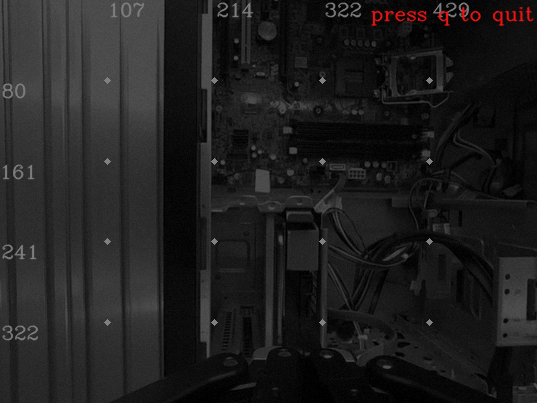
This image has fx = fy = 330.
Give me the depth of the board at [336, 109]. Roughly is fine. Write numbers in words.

three hundred sixty millimetres

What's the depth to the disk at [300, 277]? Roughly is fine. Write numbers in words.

two hundred twenty-one millimetres

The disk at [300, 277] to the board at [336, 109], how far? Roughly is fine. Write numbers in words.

two hundred twelve millimetres

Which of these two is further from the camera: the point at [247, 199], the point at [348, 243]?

the point at [348, 243]

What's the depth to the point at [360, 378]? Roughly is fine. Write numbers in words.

ninety-eight millimetres

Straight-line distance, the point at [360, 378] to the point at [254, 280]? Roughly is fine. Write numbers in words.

two hundred eighty millimetres

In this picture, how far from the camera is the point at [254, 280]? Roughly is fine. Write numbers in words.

three hundred seventy-three millimetres

